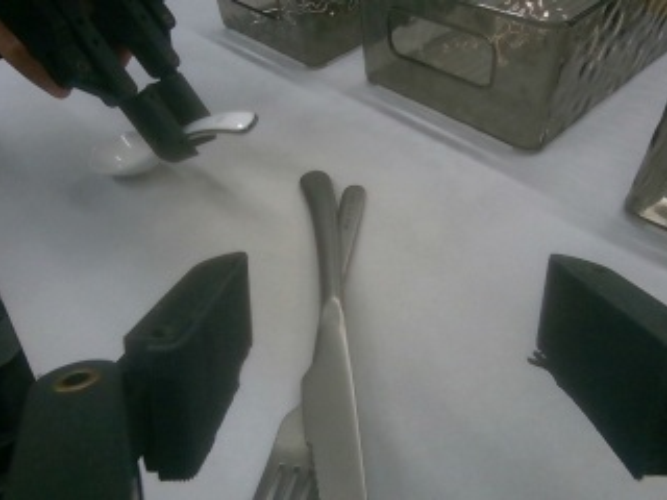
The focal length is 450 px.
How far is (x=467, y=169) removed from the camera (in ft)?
0.868

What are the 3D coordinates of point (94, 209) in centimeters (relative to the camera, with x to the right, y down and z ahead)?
(-14.6, -2.5, 28.5)

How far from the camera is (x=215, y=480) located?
16.9cm

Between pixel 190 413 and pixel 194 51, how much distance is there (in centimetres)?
42.2

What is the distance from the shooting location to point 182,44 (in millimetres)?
434

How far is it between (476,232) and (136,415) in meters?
0.197

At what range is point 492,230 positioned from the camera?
231 mm

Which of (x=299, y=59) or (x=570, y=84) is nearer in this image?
(x=570, y=84)

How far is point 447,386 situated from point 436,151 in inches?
6.11

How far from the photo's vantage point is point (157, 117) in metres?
0.243

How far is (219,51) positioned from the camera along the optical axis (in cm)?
41.5

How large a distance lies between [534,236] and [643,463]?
0.555 ft

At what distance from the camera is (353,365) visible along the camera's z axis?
192 mm

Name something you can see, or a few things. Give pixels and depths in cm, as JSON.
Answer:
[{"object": "knife", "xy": [330, 384], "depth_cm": 17.4}]

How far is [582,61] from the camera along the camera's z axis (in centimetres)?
23.8

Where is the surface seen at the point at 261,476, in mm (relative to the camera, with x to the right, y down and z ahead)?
(-26, 83, 167)

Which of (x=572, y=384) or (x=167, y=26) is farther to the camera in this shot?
(x=167, y=26)

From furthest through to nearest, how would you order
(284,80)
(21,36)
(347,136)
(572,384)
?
(284,80) > (347,136) > (21,36) > (572,384)
